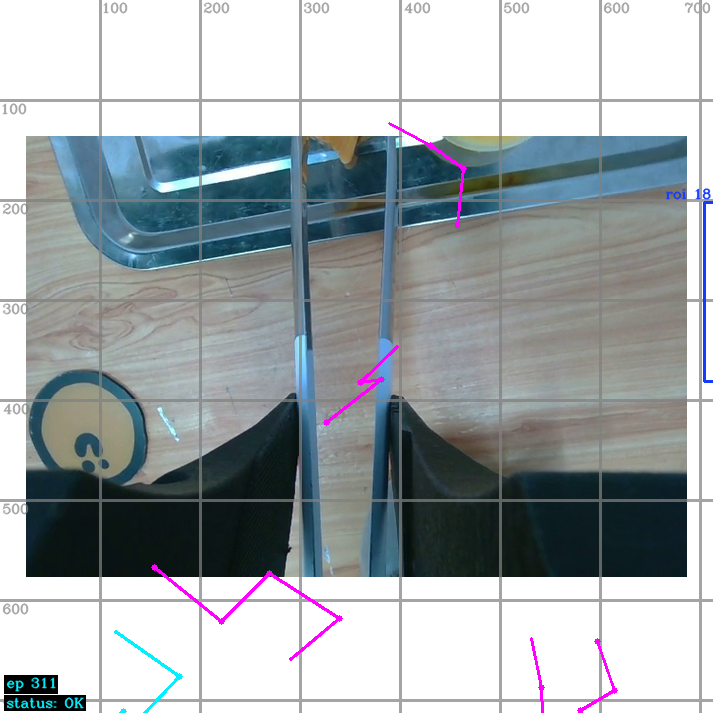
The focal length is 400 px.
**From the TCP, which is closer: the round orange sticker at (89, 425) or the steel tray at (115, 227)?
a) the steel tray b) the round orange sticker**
a) the steel tray

